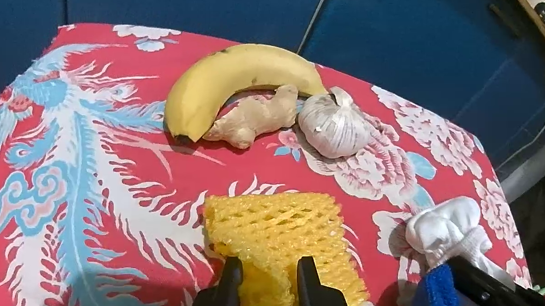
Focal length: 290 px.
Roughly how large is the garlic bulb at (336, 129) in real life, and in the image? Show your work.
Actual size ≈ 5.3 cm
Edges: (311, 96), (355, 154)
Size in the image = √((355 − 311)² + (154 − 96)²) = 73 px
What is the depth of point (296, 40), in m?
0.403
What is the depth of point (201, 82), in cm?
16.7
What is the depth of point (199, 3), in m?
0.321
